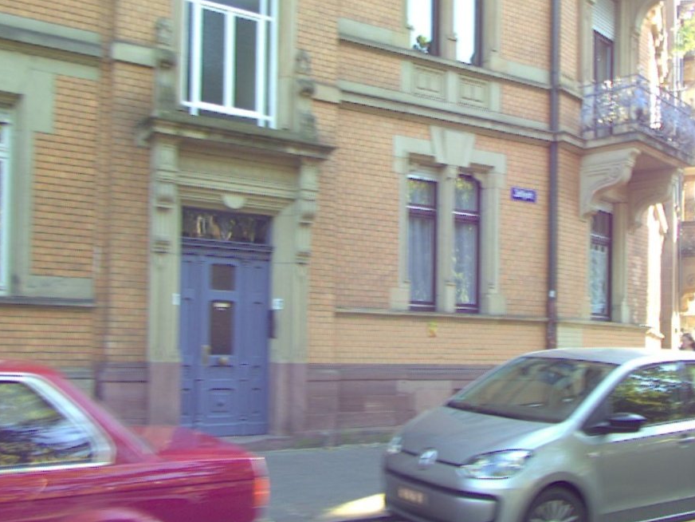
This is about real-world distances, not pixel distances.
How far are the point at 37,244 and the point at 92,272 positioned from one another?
2.23 ft

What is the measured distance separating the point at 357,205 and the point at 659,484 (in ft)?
20.1

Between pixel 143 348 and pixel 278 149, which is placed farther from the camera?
pixel 278 149

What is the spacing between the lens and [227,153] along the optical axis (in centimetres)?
979

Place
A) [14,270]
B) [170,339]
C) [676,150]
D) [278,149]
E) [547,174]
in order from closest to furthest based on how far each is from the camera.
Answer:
[14,270], [170,339], [278,149], [547,174], [676,150]

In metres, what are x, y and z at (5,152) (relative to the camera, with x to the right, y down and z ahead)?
(-3.83, -1.16, 8.78)

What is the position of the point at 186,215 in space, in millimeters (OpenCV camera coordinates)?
(-2284, -603, 11089)

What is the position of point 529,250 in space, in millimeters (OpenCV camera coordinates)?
(2915, -153, 12767)

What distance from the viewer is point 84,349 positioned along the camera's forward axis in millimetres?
8928

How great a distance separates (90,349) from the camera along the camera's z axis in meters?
8.95

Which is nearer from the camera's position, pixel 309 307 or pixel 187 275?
pixel 187 275

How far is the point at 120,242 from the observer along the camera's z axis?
358 inches

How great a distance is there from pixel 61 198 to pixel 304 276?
318 centimetres

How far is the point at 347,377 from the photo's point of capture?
10.7 meters

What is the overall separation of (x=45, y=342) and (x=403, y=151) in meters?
5.64

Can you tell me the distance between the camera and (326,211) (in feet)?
34.9

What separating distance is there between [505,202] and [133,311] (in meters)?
6.21

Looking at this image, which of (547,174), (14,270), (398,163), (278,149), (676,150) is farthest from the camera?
(676,150)

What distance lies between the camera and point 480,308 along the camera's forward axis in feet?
40.0

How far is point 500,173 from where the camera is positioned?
1253 centimetres

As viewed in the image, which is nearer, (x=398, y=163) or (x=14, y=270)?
(x=14, y=270)

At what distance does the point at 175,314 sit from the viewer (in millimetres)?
9624

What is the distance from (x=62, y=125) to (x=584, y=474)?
22.1 ft
